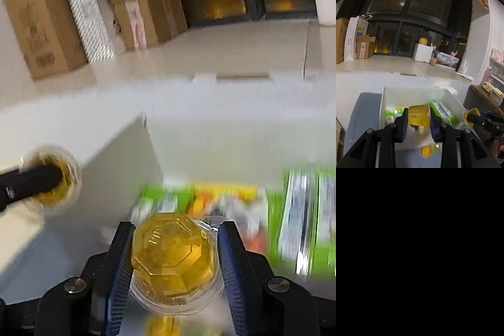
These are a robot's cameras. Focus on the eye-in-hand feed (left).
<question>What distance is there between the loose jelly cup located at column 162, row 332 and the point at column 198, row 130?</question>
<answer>24 cm</answer>
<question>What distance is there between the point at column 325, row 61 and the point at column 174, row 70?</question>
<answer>27 cm</answer>
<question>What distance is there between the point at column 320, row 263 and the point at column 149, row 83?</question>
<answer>41 cm</answer>
